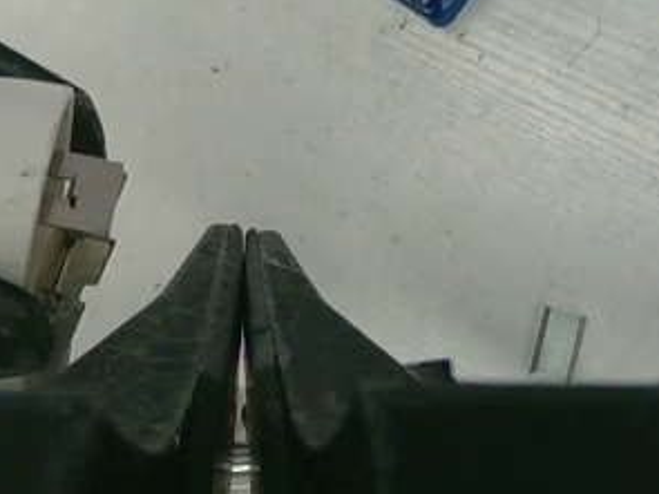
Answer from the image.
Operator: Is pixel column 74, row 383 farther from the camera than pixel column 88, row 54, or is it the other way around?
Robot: pixel column 88, row 54
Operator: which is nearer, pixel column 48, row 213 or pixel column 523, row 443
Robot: pixel column 523, row 443
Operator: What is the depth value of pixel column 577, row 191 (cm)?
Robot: approx. 31.0 centimeters
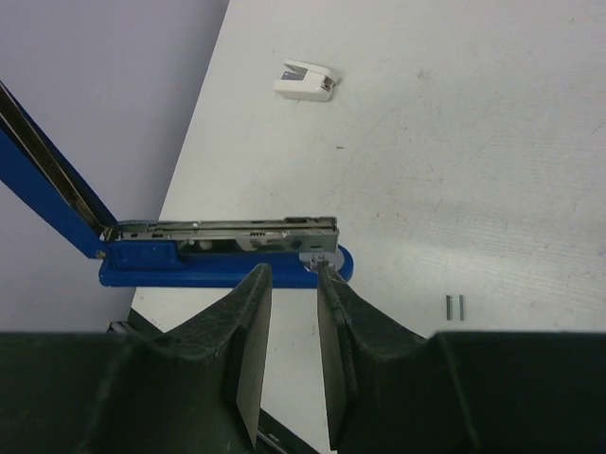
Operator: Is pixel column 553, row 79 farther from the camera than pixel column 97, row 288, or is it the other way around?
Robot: pixel column 97, row 288
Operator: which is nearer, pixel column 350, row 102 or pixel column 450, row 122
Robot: pixel column 450, row 122
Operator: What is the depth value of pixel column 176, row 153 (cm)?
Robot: approx. 79.8 centimeters
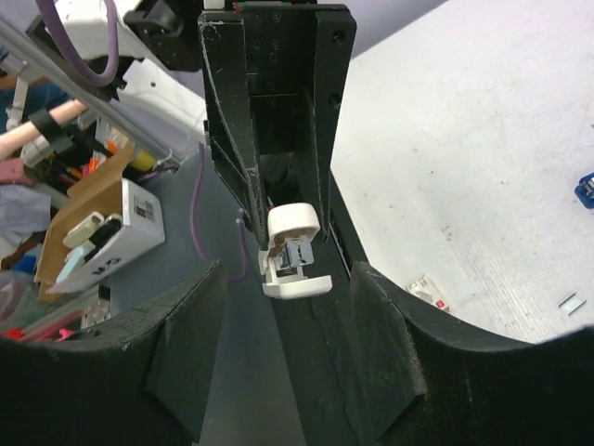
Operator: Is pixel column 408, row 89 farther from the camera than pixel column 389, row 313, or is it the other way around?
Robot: pixel column 408, row 89
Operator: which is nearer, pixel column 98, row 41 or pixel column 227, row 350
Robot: pixel column 98, row 41
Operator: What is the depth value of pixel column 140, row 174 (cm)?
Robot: approx. 86.8 centimeters
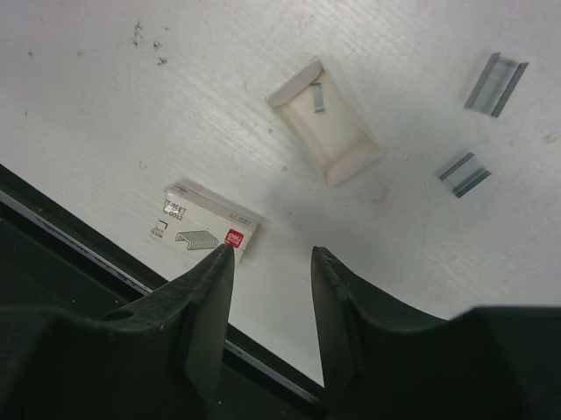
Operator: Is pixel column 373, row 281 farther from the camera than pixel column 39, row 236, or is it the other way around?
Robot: pixel column 39, row 236
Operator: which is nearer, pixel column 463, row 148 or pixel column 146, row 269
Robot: pixel column 463, row 148
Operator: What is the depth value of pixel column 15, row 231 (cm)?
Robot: approx. 23.1 centimeters
